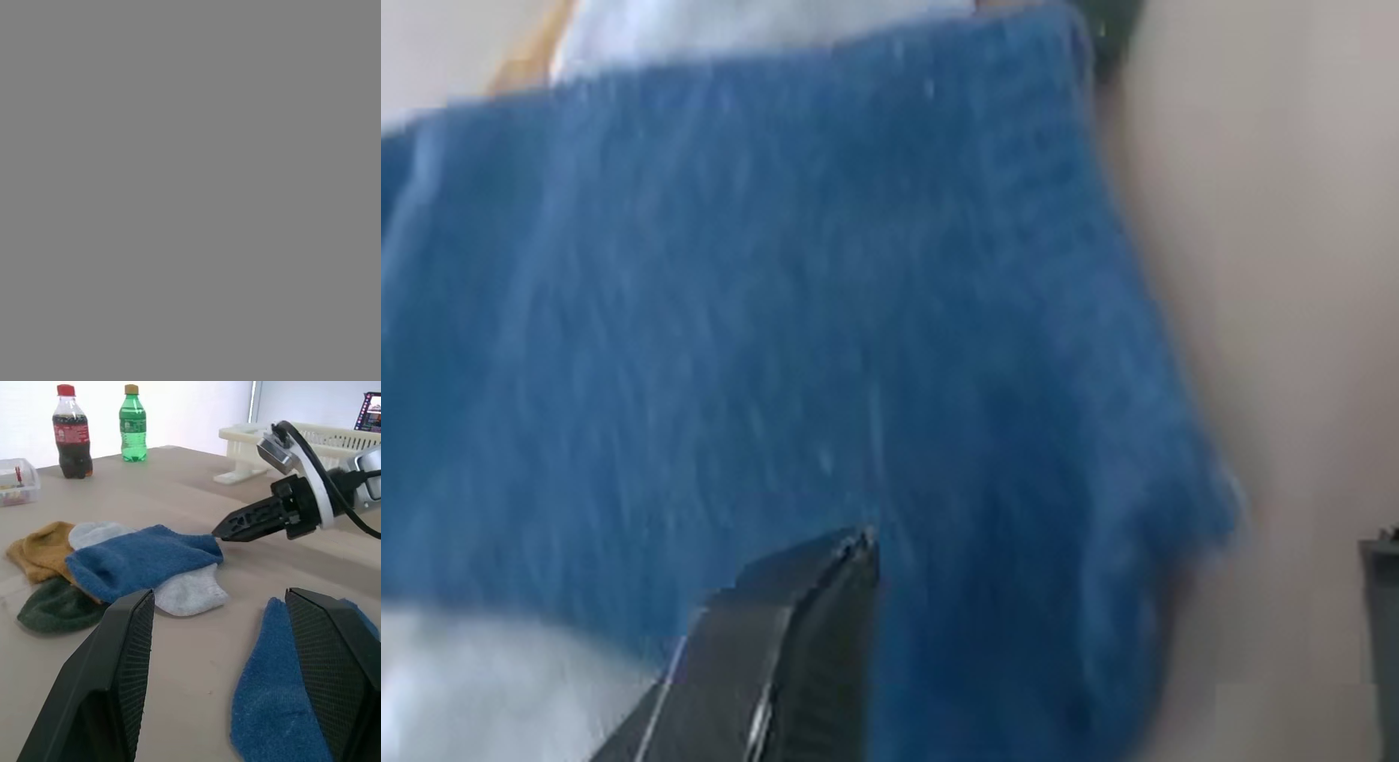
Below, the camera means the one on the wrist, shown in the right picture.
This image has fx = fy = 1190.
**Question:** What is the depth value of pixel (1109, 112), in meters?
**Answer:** 0.164 m

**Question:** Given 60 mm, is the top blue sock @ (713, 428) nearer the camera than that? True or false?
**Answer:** False

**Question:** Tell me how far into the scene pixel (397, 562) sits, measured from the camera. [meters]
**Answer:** 0.155 m

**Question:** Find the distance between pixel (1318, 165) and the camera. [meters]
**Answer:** 0.139 m

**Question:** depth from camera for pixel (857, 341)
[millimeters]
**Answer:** 128 mm

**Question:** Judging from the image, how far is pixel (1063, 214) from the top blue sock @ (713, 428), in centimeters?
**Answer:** 4.4 cm

